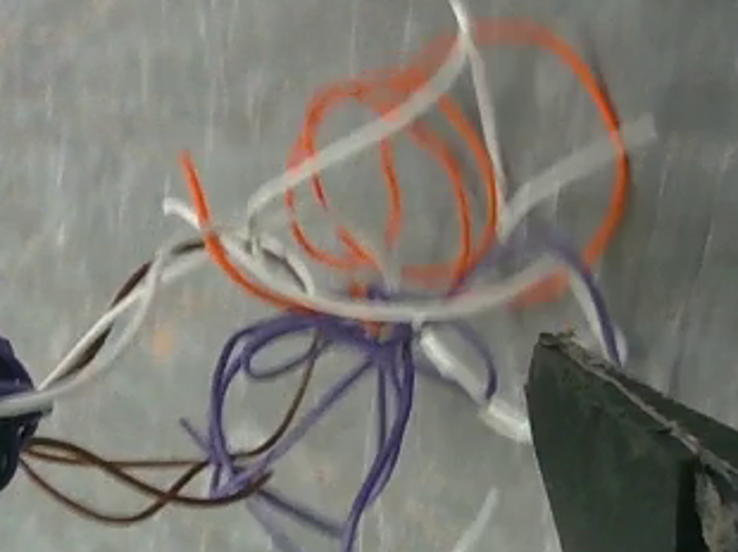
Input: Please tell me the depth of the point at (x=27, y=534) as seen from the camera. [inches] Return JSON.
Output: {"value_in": 16.2}
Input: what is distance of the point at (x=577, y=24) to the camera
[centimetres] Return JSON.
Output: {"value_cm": 20.5}
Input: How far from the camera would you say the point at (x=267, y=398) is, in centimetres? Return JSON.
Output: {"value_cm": 28.5}
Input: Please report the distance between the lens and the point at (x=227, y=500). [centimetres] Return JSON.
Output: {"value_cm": 30.2}
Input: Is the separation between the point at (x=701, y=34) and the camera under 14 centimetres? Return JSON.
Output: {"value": false}
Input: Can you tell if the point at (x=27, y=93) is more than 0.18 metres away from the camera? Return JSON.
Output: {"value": true}
